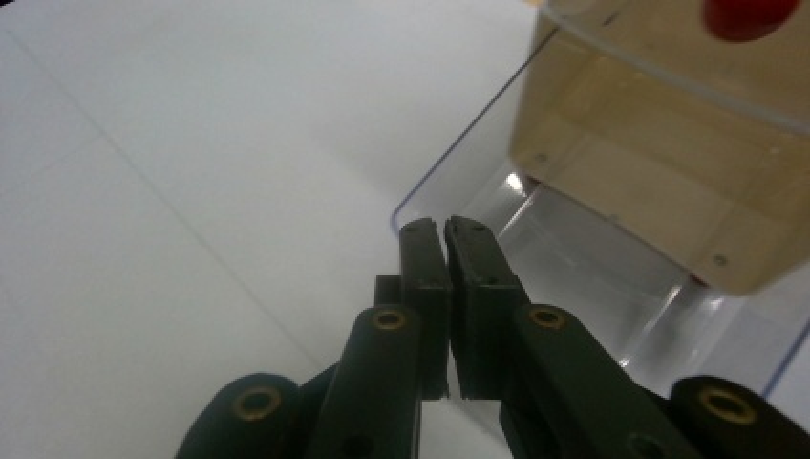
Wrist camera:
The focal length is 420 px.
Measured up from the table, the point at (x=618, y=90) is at 0.026 m.
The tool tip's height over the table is 0.095 m.
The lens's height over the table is 0.194 m.
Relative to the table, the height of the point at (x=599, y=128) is 0.021 m.
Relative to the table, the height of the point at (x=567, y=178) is 0.018 m.
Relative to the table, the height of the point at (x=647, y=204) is 0.019 m.
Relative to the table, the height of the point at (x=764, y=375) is 0.000 m.
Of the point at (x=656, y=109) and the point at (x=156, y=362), the point at (x=656, y=109) is higher.
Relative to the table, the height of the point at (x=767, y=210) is 0.024 m.
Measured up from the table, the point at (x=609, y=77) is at 0.030 m.
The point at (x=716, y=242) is 0.020 m above the table.
